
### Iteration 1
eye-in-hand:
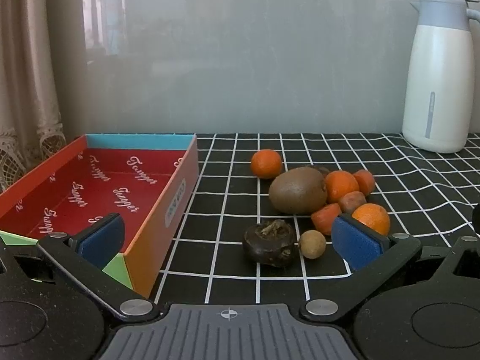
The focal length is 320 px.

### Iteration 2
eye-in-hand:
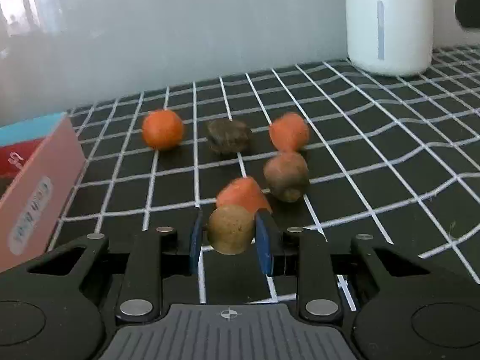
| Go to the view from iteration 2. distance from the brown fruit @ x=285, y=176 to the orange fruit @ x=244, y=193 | 2.9 centimeters |
